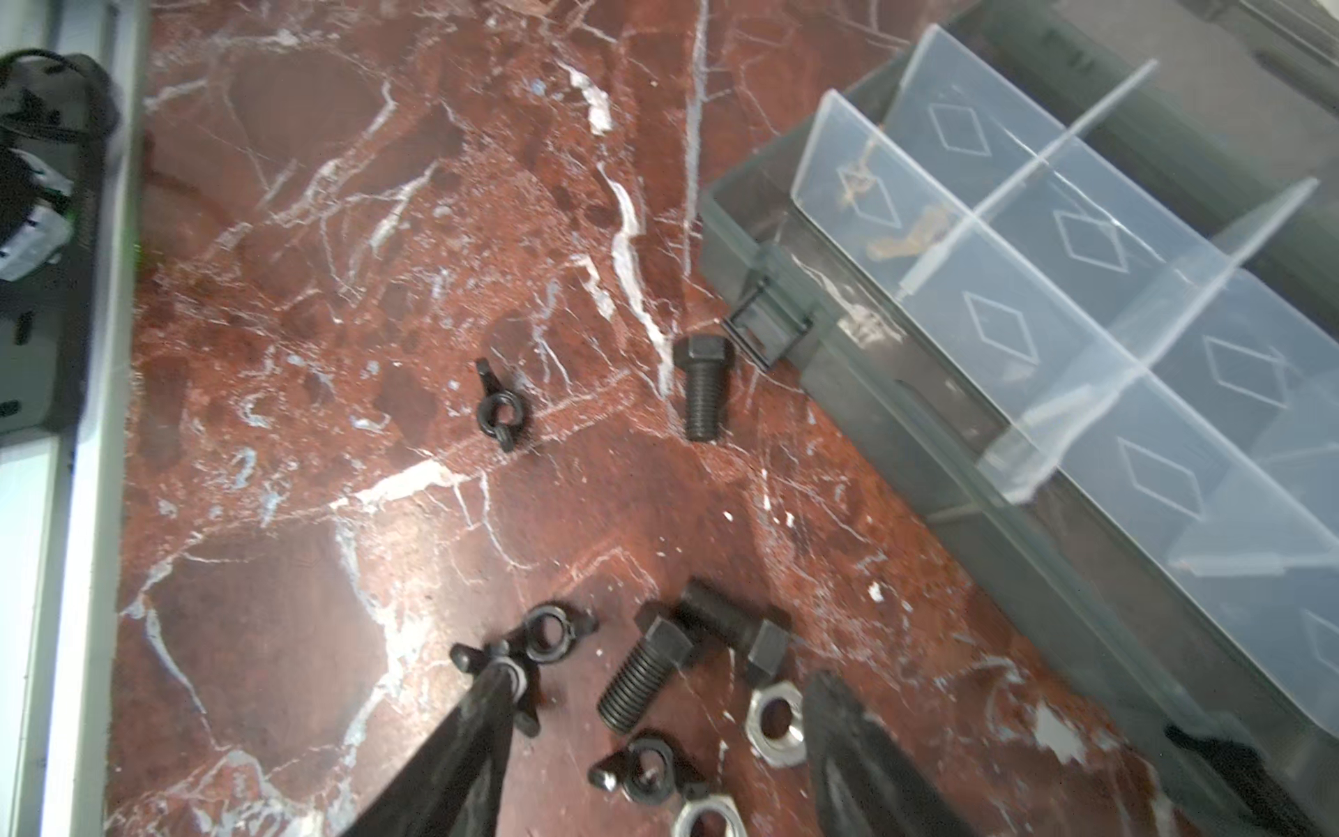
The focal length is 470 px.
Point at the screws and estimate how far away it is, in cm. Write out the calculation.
Position in the image: (701, 395)
Edges: (701, 334), (714, 439)
Size in the image = √((714 − 701)² + (439 − 334)²) = 106 px
Actual size ≈ 4.2 cm
Depth = focal length × actual size ÷ size in the image = 470 × 4.2 ÷ 106 = 18.6 cm
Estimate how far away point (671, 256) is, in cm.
23.5
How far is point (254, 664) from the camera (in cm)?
17.8
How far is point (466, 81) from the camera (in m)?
0.27
